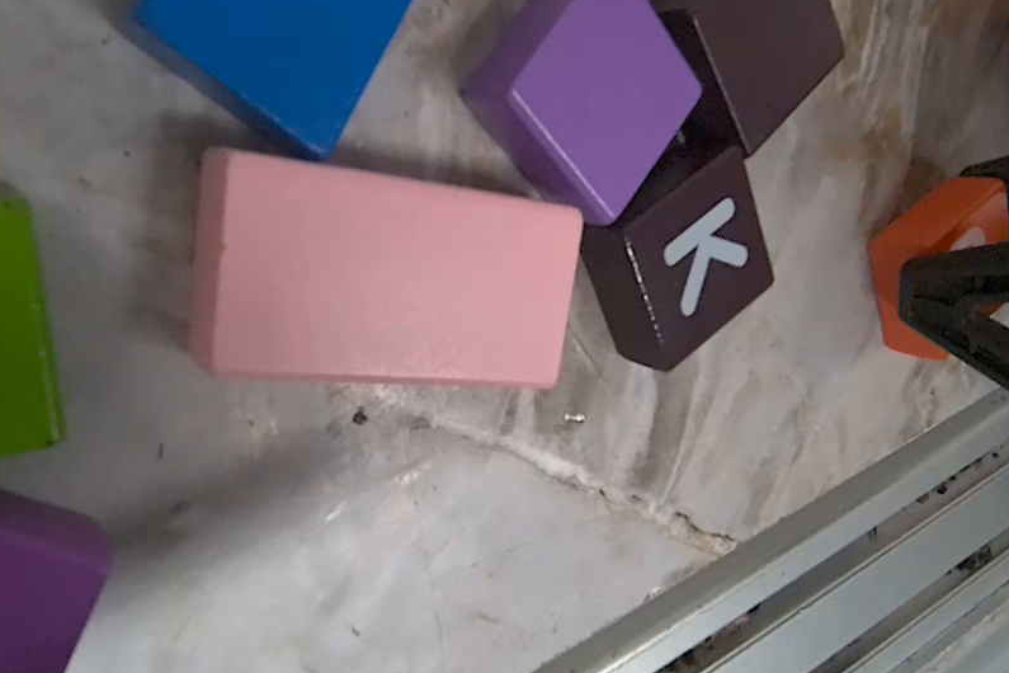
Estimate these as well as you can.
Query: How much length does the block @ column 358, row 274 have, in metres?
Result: 0.060
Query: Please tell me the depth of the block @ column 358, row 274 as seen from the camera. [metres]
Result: 0.125
